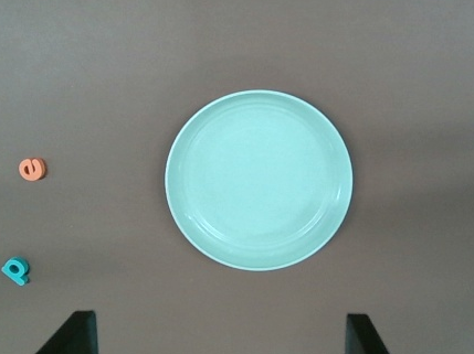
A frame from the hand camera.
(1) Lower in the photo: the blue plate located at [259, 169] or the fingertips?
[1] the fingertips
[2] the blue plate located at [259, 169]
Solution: 1
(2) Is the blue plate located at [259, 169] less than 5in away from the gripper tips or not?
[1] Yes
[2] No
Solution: 2
